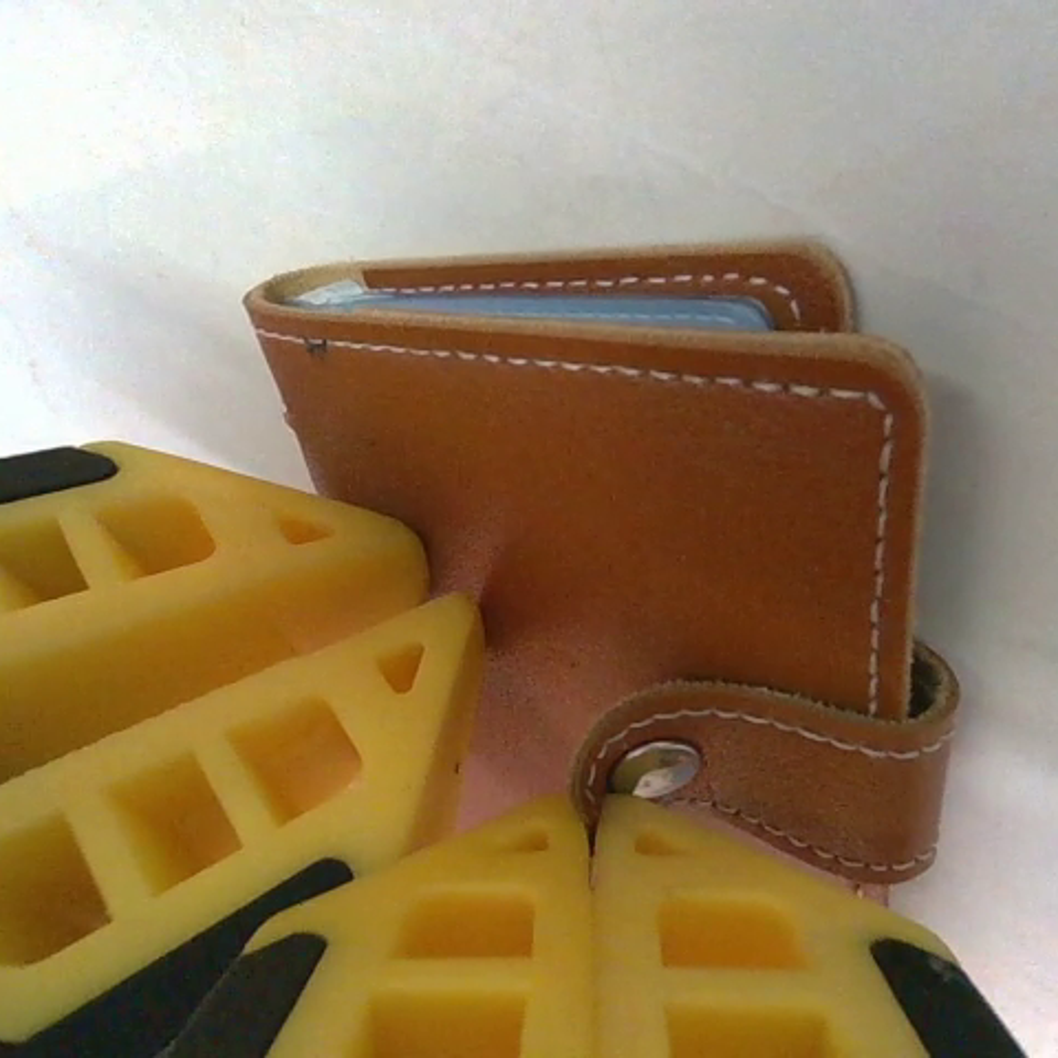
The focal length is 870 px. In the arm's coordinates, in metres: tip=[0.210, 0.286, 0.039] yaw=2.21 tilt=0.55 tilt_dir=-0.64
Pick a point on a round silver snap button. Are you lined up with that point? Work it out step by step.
Round silver snap button: at (657, 768)
Where the gripper would land: (702, 686)
Gap right in the picture ≈ 0.005 m (measured in the arm's xy plane; from this camera angle, the point appears left of the landing spot)
Gap up in the picture ≈ 0.012 m (measured in the arm's xy plane; from this camera angle, the point appears below the landing spot)
Picture right, in the arm's axes = (cos(yaw), sin(yaw)) = (cos(2.21), sin(2.21)) = (-0.597, 0.803)
Picture up, in the arm's axes = (-sin(yaw), cos(yaw)) = (-0.803, -0.597)
Move = gap right × picture right + gap up × picture up = 0.005 × (-0.597, 0.803) + 0.012 × (-0.803, -0.597) = (-0.013, -0.003) m
Target = tip + move = (0.210, 0.286) + (-0.013, -0.003) = (0.197, 0.283) m
Distance to move = √((-0.013)² + (-0.003)²) = 0.013 m
Lined up (within 0.02 m)? 0.013 < 0.02, so yes
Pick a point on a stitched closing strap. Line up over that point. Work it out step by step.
Stitched closing strap: at (787, 761)
Where the gripper would land: (702, 686)
Gap right in the picture ≈ 0.017 m
Gap up in the picture ≈ 0.016 m (measured in the arm's xy plane; from this camera angle, the point appears below the landing spot)
Picture right, in the arm's axes = (cos(yaw), sin(yaw)) = (cos(2.21), sin(2.21)) = (-0.597, 0.803)
Picture up, in the arm's axes = (-sin(yaw), cos(yaw)) = (-0.803, -0.597)
Move = gap right × picture right + gap up × picture up = 0.017 × (-0.597, 0.803) + 0.016 × (-0.803, -0.597) = (-0.023, 0.004) m
Target = tip + move = (0.210, 0.286) + (-0.023, 0.004) = (0.187, 0.290) m
Distance to move = √((-0.023)² + 0.004²) = 0.023 m
Lined up to begin with (within 0.02 m)? 0.023 ≥ 0.02, so no
